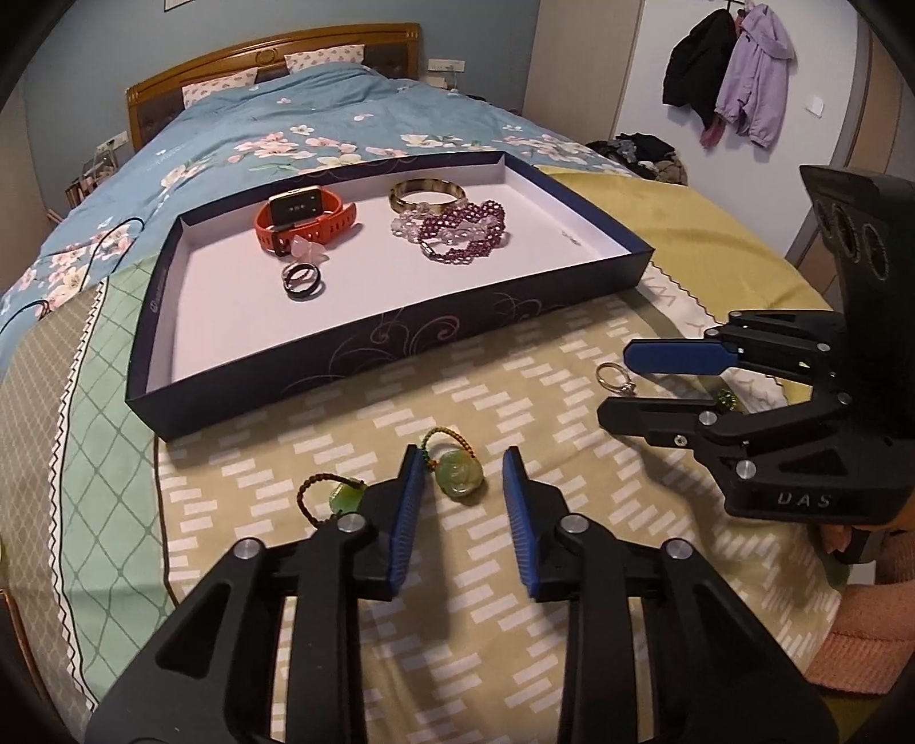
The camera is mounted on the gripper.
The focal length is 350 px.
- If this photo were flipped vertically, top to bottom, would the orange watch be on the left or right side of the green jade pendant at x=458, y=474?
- left
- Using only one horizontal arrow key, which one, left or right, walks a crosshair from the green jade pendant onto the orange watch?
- left
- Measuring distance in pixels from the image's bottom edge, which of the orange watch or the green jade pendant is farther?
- the orange watch
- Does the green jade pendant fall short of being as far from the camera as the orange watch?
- yes
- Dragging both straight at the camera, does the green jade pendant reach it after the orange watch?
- no
